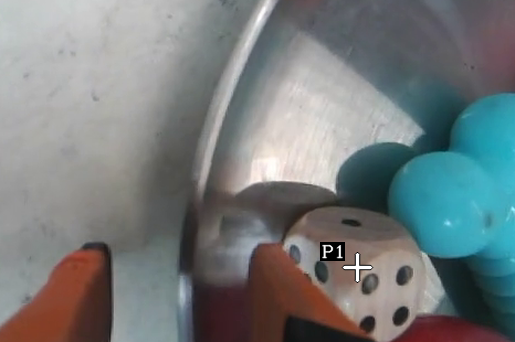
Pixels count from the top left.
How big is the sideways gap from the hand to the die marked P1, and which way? 4.1 cm to the right
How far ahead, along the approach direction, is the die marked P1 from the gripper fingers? approximately 1.0 cm
